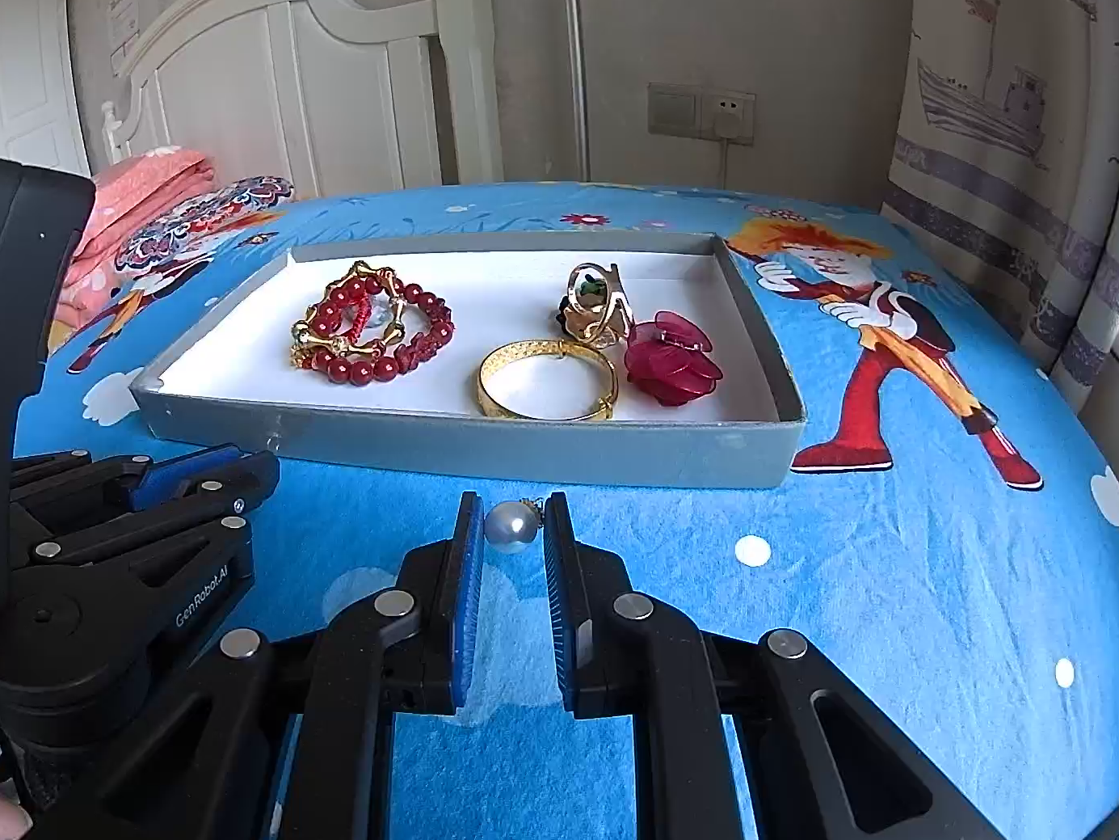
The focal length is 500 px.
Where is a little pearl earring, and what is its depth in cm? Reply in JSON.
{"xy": [511, 526], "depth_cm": 11.6}
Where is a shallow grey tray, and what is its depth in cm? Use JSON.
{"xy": [740, 453], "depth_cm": 15.1}
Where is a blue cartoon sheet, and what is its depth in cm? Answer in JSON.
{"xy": [914, 585], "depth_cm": 11.7}
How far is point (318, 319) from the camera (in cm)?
24.8
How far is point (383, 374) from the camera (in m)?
0.23
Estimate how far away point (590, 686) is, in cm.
6.1
